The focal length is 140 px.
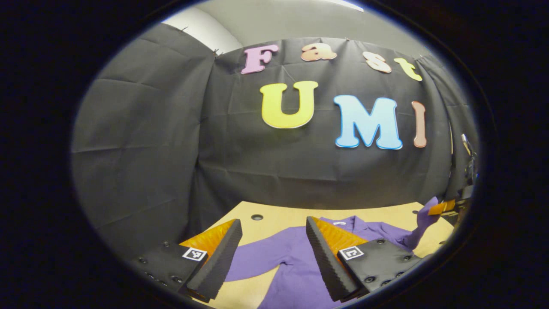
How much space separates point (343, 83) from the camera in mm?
607

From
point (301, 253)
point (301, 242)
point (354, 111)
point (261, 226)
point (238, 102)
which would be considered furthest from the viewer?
point (238, 102)

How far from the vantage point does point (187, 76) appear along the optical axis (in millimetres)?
747

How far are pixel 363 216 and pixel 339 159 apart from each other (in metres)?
0.364

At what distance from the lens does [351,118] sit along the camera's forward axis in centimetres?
59.7

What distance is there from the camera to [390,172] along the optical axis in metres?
0.552

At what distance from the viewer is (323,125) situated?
2.204ft

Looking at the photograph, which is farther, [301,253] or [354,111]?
[354,111]

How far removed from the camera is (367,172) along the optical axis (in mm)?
590

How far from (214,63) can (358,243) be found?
5.234 ft

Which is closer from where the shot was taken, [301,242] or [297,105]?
[301,242]

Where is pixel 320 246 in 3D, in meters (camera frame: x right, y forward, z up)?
(0.037, 0.083, -0.081)

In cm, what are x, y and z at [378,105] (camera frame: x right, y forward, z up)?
(55.5, 52.7, 31.4)

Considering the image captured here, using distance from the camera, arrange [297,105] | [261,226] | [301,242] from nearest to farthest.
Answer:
[301,242]
[261,226]
[297,105]

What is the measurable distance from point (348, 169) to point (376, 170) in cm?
16.6

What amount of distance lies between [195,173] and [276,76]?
3.358 feet

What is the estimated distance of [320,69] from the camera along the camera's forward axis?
665 mm

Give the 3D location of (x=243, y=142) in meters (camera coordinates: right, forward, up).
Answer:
(-0.189, 0.834, 0.108)

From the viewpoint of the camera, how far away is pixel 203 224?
100.5 cm

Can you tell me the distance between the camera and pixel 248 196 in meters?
0.830

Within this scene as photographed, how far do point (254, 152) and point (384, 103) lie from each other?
33.16 inches

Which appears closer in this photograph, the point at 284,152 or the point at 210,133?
the point at 284,152

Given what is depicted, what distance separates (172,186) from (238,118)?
705 millimetres
